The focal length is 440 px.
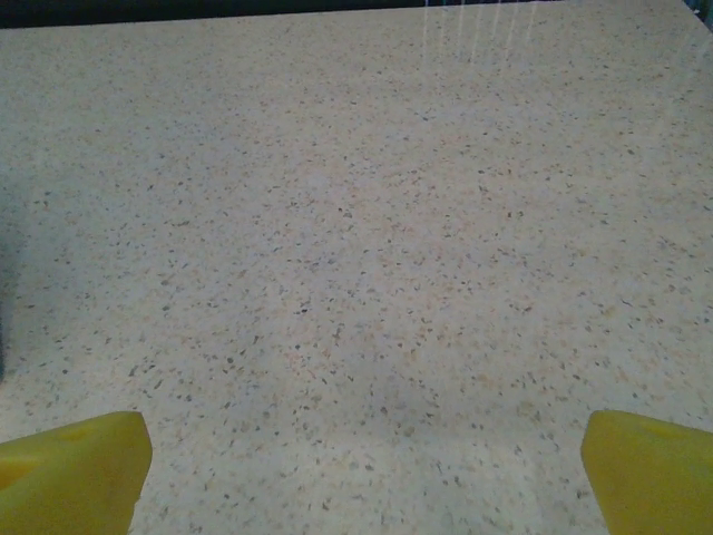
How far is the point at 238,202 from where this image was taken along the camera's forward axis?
276 mm

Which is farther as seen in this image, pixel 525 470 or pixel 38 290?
pixel 38 290

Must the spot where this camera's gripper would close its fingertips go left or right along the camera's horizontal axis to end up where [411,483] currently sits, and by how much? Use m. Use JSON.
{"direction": "right", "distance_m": 0.020}

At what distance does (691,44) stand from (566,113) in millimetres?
149

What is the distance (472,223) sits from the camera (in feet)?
0.83

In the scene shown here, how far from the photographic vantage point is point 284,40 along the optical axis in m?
0.40

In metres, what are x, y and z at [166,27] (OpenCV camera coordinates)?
(-0.193, -0.246, 0.435)

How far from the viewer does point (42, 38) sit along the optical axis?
0.44 meters

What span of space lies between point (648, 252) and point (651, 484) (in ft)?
0.65

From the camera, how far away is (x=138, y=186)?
11.48 inches

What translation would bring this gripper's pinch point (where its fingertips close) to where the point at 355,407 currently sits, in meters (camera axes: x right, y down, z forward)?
(-0.002, 0.025, 0.100)

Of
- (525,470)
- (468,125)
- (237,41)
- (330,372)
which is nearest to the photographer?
(525,470)

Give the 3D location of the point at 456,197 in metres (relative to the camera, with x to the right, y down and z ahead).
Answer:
(0.060, -0.045, 0.266)

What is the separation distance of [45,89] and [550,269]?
43.3 centimetres

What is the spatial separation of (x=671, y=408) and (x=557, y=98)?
0.760ft

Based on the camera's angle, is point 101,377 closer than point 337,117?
Yes

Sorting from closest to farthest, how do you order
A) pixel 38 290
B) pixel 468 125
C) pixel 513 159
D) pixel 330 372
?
pixel 330 372 → pixel 38 290 → pixel 513 159 → pixel 468 125

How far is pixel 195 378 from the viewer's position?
0.677 ft

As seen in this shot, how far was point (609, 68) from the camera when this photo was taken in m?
0.34

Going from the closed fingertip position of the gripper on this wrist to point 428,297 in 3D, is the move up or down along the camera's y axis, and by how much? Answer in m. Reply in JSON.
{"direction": "up", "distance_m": 0.022}

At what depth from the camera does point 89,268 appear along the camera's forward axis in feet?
0.83

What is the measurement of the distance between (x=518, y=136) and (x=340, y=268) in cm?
16.0

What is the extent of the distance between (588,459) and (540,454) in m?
0.09

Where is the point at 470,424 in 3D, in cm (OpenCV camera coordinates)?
(4.8, 6.5, 18.5)

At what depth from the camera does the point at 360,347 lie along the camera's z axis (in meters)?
0.21

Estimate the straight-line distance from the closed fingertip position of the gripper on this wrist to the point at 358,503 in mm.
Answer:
95
